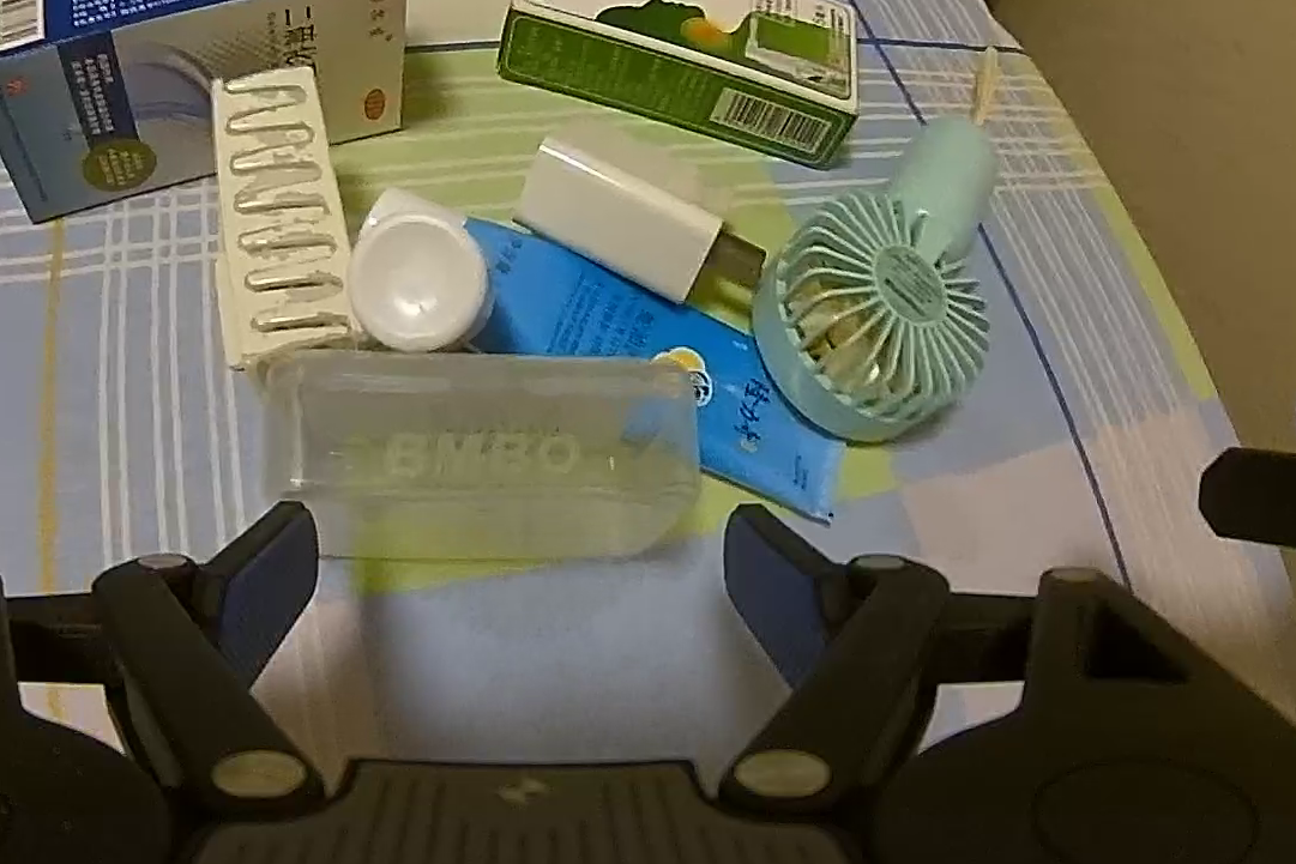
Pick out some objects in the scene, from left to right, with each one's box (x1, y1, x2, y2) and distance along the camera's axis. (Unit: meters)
- white pill blister pack: [212, 66, 357, 368], 0.192 m
- clear plastic box: [265, 350, 699, 561], 0.157 m
- blue tube: [468, 218, 843, 520], 0.229 m
- white power adapter: [516, 125, 765, 302], 0.226 m
- teal handheld fan: [752, 49, 997, 443], 0.215 m

